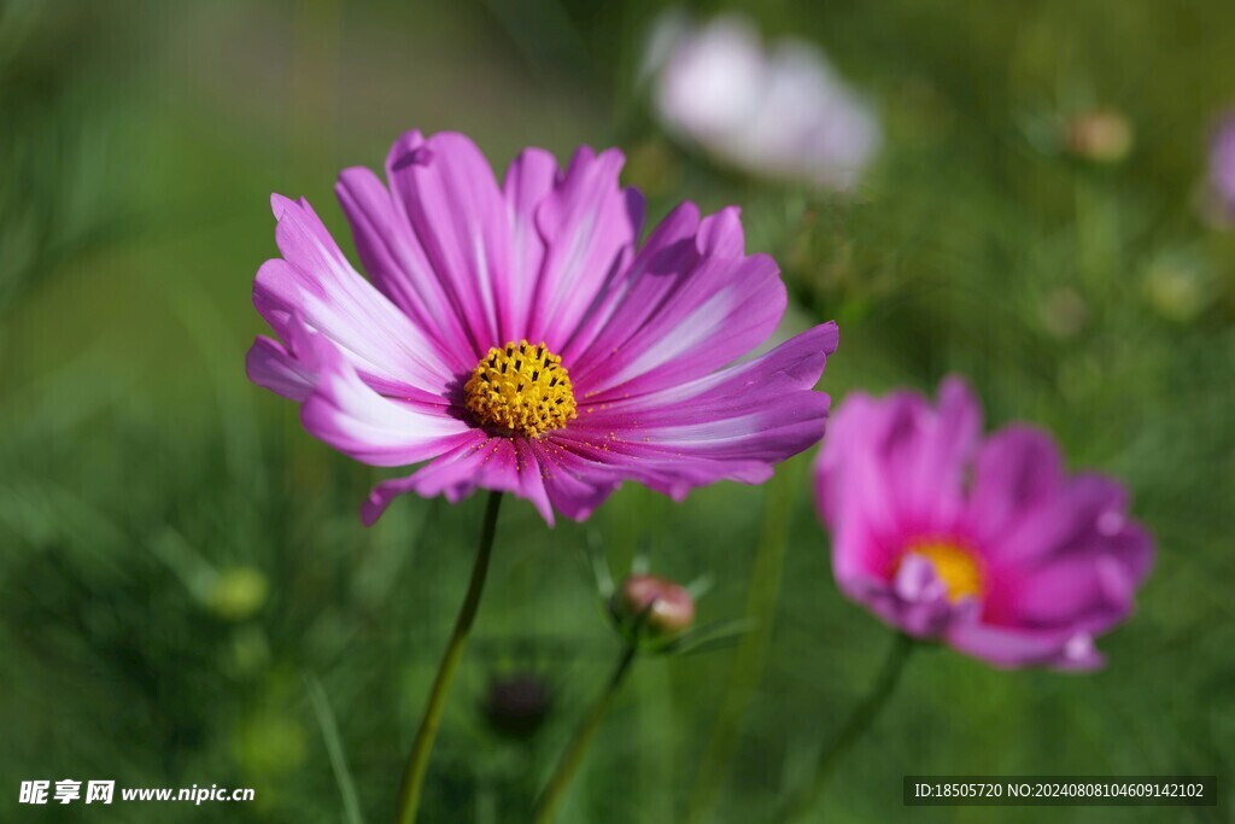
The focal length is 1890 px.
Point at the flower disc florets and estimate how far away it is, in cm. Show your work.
Pixel: (520, 391)
Endpoints: (467, 381), (573, 399)
Apparent span = sqrt((573 - 467)**2 + (399 - 381)**2) = 108 px
Physical span ~ 1.4 cm
Distance from the camera = focal length * physical span / apparent span = 1890 * 1.4 / 108 = 24.5 cm
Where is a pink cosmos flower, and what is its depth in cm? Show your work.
Pixel: (533, 335)
Endpoints: (257, 286), (825, 395)
Apparent span = sqrt((825 - 257)**2 + (395 - 286)**2) = 578 px
Physical span ~ 7.3 cm
Distance from the camera = focal length * physical span / apparent span = 1890 * 7.3 / 578 = 23.9 cm
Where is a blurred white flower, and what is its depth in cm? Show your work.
Pixel: (760, 101)
Endpoints: (649, 47), (871, 156)
Apparent span = sqrt((871 - 649)**2 + (156 - 47)**2) = 247 px
Physical span ~ 6.5 cm
Distance from the camera = focal length * physical span / apparent span = 1890 * 6.5 / 247 = 49.7 cm
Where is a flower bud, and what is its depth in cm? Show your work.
Pixel: (655, 606)
Endpoints: (614, 594), (692, 617)
Apparent span = sqrt((692 - 614)**2 + (617 - 594)**2) = 81 px
Physical span ~ 1.0 cm
Distance from the camera = focal length * physical span / apparent span = 1890 * 1.0 / 81 = 23.3 cm
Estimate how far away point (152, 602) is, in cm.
34.7
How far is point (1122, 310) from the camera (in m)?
0.410
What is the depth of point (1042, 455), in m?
0.322
